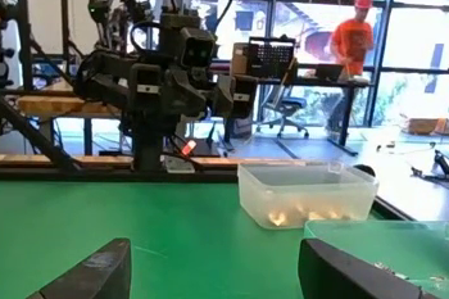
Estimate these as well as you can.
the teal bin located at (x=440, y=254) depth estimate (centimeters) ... 46
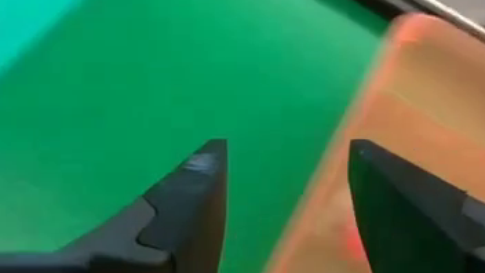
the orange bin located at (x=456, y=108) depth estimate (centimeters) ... 27
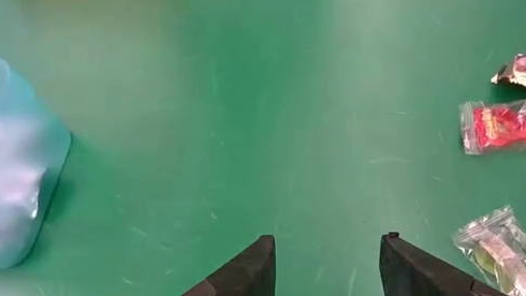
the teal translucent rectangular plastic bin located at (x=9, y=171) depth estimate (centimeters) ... 21
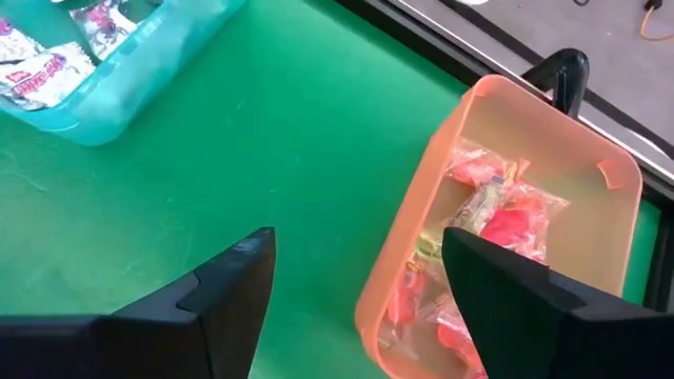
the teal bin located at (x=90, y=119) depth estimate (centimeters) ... 18
